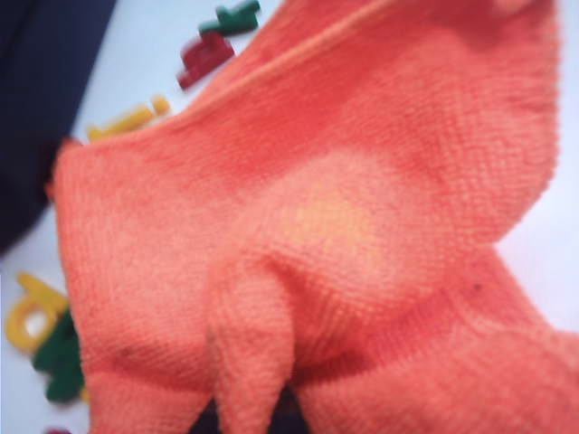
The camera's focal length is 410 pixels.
Estimate the distance between the camera and the surface at x=211, y=23. I need it in cm. 21.8
How far does the surface at x=433, y=209 lie from the point of view of this shot in cm? 10.8
What distance is the surface at x=104, y=14 from the camera at in cm? 24.8
I'm trying to tell which is farther from the camera, the surface at x=150, y=106 or the surface at x=552, y=221. surface at x=150, y=106
